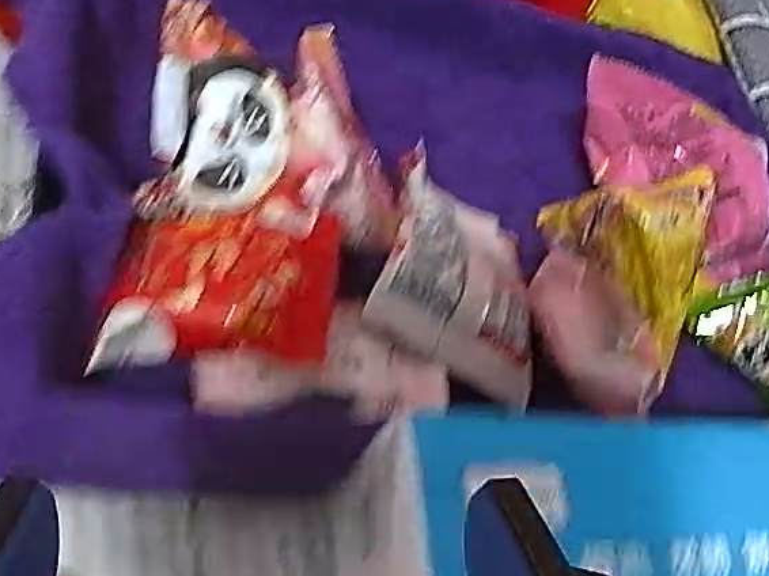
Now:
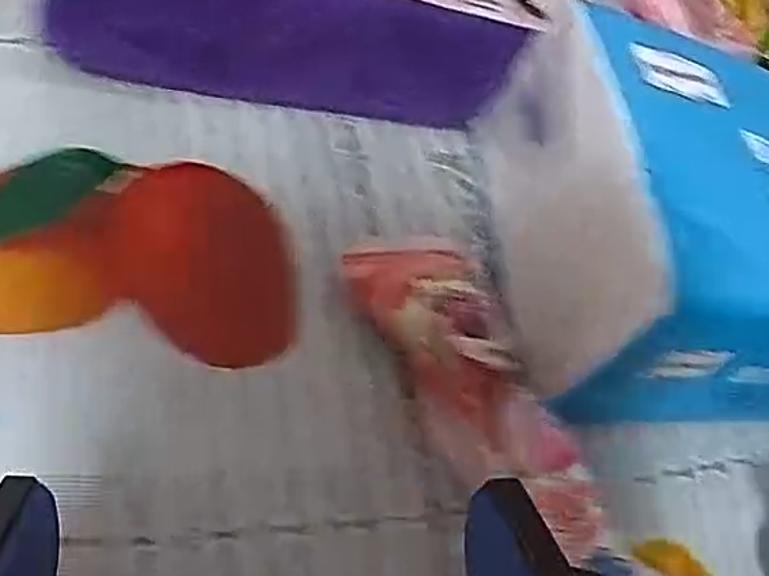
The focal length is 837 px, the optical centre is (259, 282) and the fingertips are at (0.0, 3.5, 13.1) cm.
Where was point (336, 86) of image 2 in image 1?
[177, 482]
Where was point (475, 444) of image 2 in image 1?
out of view
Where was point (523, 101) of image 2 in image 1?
[361, 501]
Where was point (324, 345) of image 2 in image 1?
out of view
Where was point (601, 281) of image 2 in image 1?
out of view
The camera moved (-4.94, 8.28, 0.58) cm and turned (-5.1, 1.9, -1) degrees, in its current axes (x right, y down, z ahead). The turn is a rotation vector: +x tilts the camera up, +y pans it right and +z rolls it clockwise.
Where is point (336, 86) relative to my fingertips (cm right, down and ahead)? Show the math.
In image 1: (177, 482)
Lens distortion: small
With the camera's turn undone = (177, 482) rotated by (5.1, -1.9, 1) degrees = (148, 404)
Parallax in y = 404 − 86 = 318 px
Pixels from centre = 404 − 282 = 122 px
Depth = (focal length × move down − pixels from centre × move ahead) ÷ parallax = (837 × 8.28 − 122 × 0.58) ÷ 318 = (6930.36 − 70.76) ÷ 318 = 6859.6 ÷ 318 = 21.6 cm
Right of the camera = (x − centre x) × depth ÷ focal length = (336 − 259) × 21.6 ÷ 837 = 2.0 cm
Down from the camera = (y − centre y) × depth ÷ focal length = (86 − 282) × 21.6 ÷ 837 = -5.1 cm
Offset = (right, down, depth) − fingertips = (2.0, -5.1, 21.6) − (0.0, 3.5, 13.1) = (2.0, -8.6, 8.5) cm
If I closed now, would that point be between the fingertips? no
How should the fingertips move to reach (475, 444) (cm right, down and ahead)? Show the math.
In image 1: out of view, so can't triangulate
Depth by eye ≈ 17.1 cm
Right of the camera ≈ 4.6 cm
Down from the camera ≈ 3.4 cm
Offset = (right, down, depth) − fingertips = (4.6, 3.4, 17.1) − (0.0, 3.5, 13.1) = (4.6, -0.1, 4.0) cm
If I closed now, would that point be between the fingertips? no
